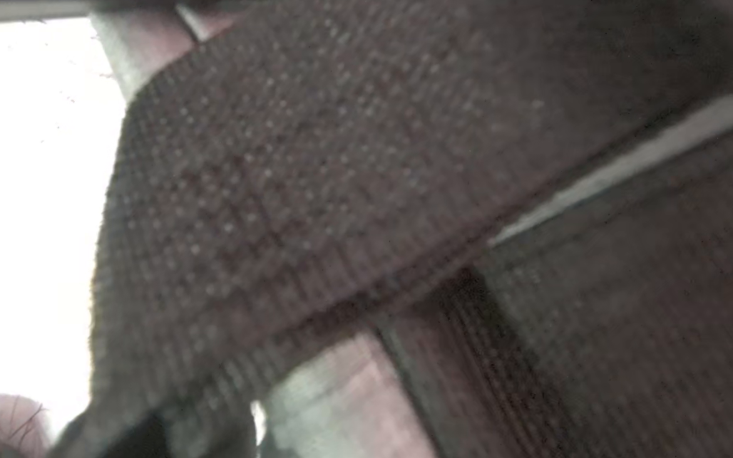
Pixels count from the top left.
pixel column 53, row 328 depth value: 127 millimeters.
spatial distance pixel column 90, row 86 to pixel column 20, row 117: 23 millimeters.
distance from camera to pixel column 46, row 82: 125 millimeters.
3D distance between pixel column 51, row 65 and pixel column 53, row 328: 70 millimeters.
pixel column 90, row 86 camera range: 126 millimeters.
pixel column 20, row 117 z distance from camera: 126 millimeters.
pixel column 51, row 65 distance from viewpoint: 125 millimeters.
